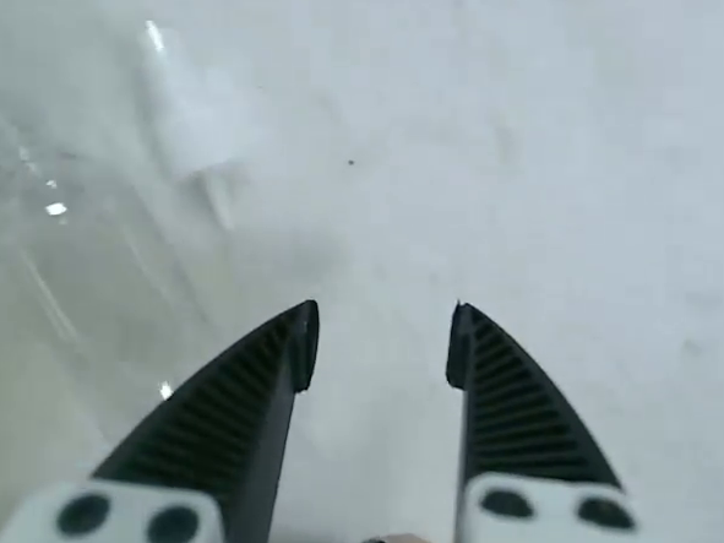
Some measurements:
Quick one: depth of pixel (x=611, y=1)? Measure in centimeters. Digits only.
15.6
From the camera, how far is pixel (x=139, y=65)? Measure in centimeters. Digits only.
16.4
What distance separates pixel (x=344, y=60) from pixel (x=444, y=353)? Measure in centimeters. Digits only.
9.8
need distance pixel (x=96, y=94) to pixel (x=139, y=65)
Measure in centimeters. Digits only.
1.6
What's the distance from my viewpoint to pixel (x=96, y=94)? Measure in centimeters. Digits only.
16.7
